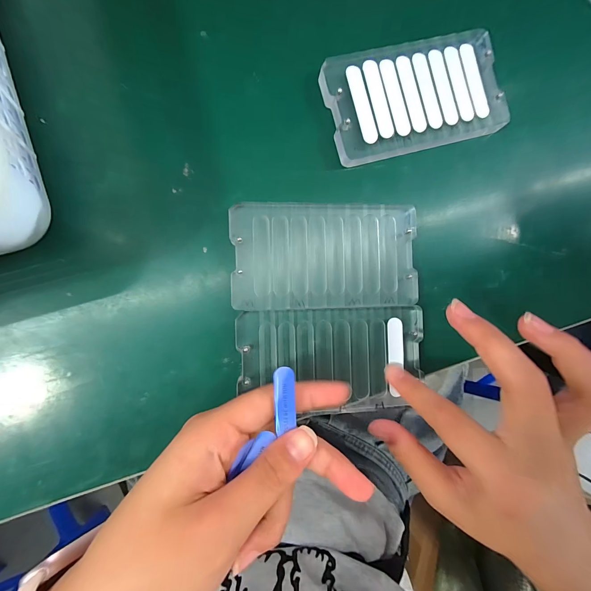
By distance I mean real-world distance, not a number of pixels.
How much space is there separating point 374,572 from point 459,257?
0.866ft

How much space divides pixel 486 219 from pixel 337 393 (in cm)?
17.1

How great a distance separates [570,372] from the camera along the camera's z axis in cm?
13.6

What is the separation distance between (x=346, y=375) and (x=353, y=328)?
31 mm

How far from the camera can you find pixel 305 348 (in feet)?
0.620

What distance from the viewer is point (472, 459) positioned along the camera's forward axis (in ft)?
0.478

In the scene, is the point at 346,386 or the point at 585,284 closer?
the point at 346,386

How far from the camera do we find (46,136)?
0.588 ft

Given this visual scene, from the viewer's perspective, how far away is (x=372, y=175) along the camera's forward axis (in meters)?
0.205

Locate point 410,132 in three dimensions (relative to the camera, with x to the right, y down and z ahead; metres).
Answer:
(0.078, -0.111, 0.197)

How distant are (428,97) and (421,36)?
42 millimetres

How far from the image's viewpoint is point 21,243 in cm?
15.6

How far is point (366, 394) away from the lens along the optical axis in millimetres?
191

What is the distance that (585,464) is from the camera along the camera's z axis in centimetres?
51.1

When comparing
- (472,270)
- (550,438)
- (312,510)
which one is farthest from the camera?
(312,510)

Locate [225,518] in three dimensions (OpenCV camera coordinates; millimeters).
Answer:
(-28, 88, 115)

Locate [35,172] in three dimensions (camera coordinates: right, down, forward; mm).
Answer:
(-149, -71, 167)

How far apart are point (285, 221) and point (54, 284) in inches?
5.85

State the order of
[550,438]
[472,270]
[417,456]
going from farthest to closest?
[472,270] → [417,456] → [550,438]

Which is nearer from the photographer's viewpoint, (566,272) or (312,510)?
(566,272)

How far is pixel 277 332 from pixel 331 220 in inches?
3.18

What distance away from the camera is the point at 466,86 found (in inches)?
7.97

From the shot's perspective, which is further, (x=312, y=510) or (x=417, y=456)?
(x=312, y=510)
